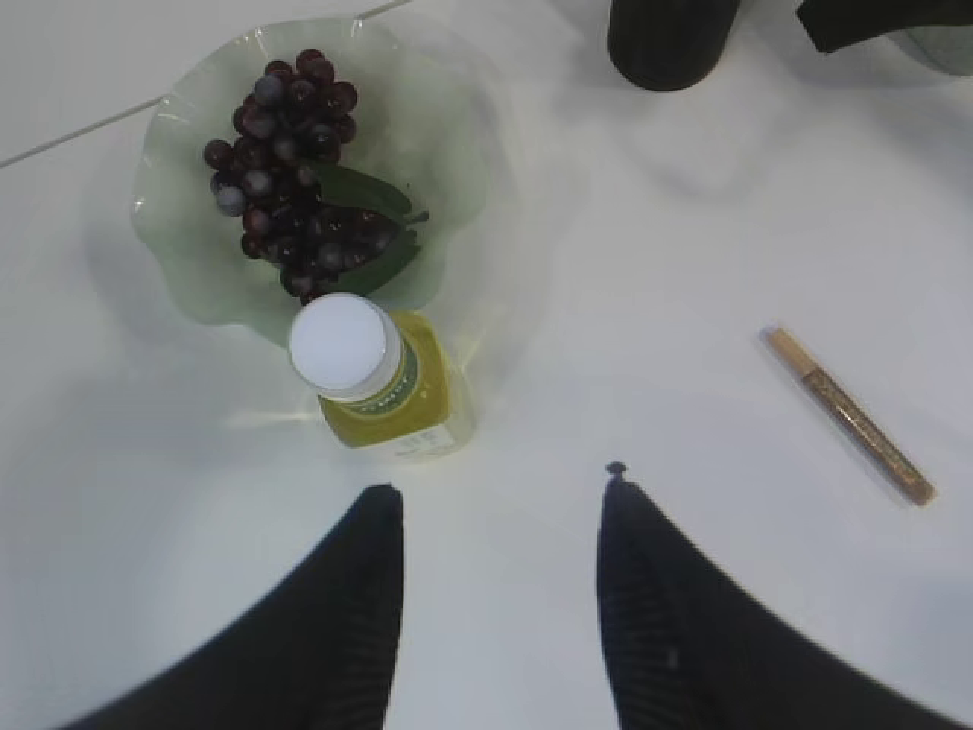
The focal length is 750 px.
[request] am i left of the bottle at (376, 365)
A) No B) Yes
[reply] A
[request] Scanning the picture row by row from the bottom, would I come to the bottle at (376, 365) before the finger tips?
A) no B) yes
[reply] A
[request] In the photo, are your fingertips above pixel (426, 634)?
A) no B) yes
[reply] B
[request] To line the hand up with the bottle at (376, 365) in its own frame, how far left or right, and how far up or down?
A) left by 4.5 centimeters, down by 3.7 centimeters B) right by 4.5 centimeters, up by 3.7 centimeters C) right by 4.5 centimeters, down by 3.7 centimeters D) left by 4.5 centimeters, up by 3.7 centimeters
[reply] A
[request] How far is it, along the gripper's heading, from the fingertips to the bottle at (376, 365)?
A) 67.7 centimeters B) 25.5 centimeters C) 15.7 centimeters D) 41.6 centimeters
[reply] C
